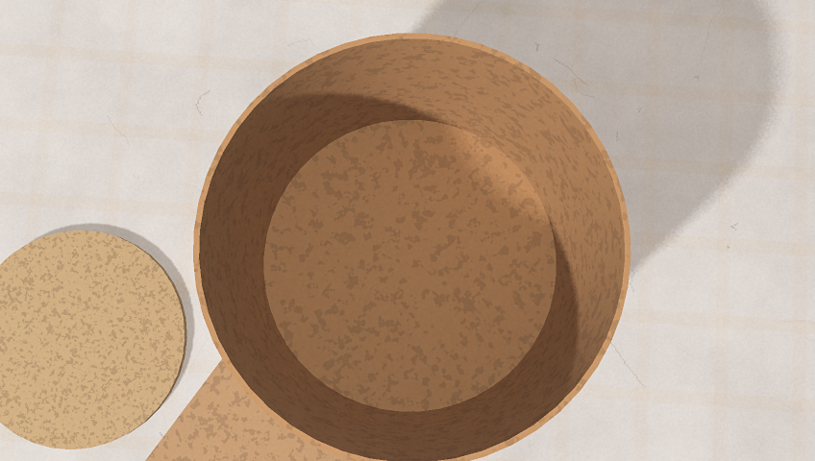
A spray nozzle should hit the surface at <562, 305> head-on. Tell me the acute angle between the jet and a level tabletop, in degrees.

5 degrees

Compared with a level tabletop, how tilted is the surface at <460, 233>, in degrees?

0 degrees

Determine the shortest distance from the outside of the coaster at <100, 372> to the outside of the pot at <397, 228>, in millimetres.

36 mm

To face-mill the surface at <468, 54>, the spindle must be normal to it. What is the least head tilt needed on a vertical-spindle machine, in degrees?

90 degrees

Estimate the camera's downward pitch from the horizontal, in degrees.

84 degrees

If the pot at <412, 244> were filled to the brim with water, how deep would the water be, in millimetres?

93 mm

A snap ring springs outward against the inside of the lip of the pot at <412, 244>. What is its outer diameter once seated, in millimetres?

141 mm

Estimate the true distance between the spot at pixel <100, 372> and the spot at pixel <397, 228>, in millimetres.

146 mm

